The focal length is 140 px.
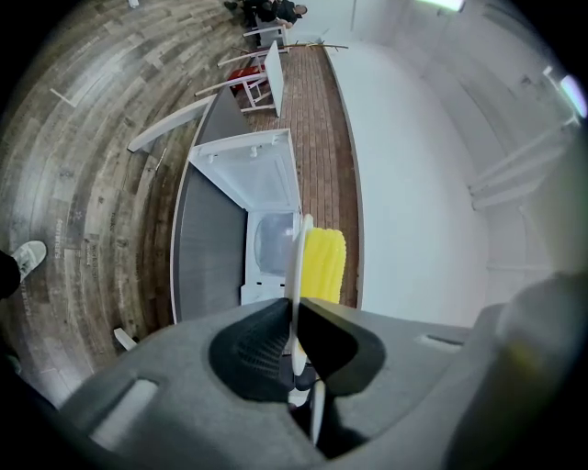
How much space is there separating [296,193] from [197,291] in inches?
16.09

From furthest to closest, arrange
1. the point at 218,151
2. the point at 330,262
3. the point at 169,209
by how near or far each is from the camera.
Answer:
1. the point at 169,209
2. the point at 218,151
3. the point at 330,262

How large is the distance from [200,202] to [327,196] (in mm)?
920

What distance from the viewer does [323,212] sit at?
1.050 metres

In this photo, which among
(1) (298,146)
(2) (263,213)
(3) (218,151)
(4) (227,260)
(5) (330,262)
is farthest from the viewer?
(1) (298,146)

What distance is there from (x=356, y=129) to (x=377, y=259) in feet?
3.539

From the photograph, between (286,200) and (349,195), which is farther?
(349,195)

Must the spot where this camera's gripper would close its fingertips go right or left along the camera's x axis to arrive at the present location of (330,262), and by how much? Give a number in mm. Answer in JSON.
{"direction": "right", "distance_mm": 30}

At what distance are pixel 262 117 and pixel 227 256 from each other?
1.535 m

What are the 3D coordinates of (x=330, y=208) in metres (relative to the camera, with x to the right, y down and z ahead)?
(0.281, -0.194, 1.048)

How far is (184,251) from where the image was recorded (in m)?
0.278

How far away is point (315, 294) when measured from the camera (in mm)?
140

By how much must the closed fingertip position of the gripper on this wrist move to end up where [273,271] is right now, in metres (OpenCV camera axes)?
(-0.103, 0.118, 0.505)

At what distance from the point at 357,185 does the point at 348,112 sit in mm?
773

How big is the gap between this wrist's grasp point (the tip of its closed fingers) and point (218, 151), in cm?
31.1

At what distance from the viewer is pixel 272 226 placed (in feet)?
2.055

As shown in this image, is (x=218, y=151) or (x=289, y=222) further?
(x=289, y=222)

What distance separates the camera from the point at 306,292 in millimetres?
139

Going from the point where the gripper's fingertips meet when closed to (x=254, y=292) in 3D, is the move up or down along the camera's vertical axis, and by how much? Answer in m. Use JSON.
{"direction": "down", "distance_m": 0.190}

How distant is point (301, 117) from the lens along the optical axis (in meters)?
1.173

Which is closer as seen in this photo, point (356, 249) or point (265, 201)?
point (265, 201)

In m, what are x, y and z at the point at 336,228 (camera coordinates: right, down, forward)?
(0.324, -0.043, 1.028)

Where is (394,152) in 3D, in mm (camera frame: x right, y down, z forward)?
(842, -680, 915)

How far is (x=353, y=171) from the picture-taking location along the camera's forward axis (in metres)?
1.061

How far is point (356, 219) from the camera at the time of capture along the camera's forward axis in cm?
101.7

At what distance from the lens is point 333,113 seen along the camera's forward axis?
3.754ft

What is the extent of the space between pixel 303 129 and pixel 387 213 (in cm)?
106.8
